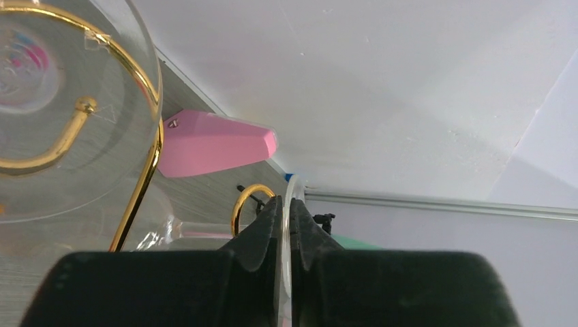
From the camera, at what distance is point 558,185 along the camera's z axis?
70.6 centimetres

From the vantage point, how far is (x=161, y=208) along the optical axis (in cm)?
50.5

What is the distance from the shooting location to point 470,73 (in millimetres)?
435

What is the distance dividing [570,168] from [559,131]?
0.583 ft

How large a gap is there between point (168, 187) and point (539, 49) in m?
0.587

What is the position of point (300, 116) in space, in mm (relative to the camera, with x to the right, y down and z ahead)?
(26, -102, 627)

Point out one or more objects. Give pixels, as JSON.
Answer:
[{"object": "clear disc", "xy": [294, 188]}, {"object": "bowl", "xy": [67, 136]}]

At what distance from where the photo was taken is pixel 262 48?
1.513 ft

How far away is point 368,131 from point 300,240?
0.583 metres

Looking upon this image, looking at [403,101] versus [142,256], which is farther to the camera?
[403,101]

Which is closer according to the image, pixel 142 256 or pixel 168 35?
pixel 142 256

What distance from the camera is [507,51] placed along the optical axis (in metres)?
0.390

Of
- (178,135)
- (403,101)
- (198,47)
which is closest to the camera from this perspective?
(178,135)

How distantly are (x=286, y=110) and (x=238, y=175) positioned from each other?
0.204 m

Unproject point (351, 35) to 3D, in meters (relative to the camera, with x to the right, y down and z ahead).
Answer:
(0.087, -0.180, 0.408)

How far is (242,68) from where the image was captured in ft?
1.688

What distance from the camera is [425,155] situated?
690 millimetres

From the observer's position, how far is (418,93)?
49.6cm
